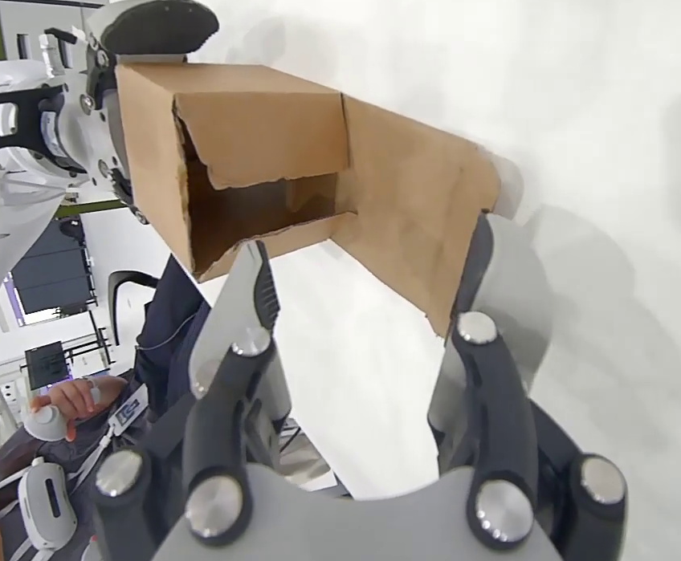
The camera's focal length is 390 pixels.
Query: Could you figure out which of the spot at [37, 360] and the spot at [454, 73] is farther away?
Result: spot at [37, 360]
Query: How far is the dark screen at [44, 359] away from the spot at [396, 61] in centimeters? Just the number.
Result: 665.3
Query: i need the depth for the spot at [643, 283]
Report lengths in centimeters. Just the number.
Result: 9.9
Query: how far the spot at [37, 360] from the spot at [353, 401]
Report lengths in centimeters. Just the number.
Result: 652.9
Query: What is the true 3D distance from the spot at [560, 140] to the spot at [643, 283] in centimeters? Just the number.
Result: 4.8
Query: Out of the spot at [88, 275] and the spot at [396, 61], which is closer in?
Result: spot at [396, 61]
